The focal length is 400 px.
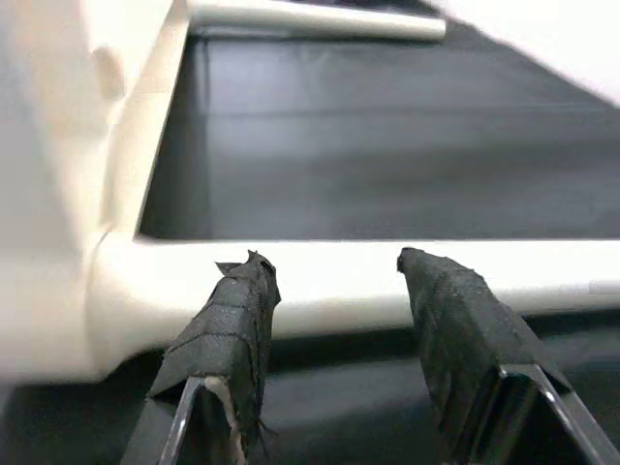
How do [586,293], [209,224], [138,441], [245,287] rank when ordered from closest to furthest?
[138,441] → [245,287] → [586,293] → [209,224]

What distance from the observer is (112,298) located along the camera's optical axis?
0.430 ft

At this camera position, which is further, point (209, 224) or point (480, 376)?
point (209, 224)

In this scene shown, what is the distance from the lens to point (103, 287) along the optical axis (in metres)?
0.131

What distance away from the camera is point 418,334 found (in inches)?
3.69

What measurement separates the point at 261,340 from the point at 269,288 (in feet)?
0.054

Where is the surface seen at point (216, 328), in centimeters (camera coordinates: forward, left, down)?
(6.9, 1.7, 1.7)

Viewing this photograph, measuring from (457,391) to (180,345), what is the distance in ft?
0.163

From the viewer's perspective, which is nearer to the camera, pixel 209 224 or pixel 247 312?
pixel 247 312

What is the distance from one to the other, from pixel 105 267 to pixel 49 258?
0.056 feet

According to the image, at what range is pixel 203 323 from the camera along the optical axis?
0.229 ft

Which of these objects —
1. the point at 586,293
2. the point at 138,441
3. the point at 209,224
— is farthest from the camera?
the point at 209,224

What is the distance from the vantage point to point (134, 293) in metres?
0.132

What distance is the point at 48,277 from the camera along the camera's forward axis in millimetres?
124

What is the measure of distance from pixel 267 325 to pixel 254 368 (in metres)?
0.015

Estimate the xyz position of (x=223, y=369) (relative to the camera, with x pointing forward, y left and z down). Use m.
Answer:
(0.062, 0.014, 0.022)

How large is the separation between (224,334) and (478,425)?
46 millimetres

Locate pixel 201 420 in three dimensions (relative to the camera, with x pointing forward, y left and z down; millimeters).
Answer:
(61, 17, 29)

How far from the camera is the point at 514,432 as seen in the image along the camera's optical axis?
6.2 centimetres

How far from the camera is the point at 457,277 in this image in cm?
7.9

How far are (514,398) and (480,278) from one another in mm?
25

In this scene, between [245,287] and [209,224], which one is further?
[209,224]

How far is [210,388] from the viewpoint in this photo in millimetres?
61
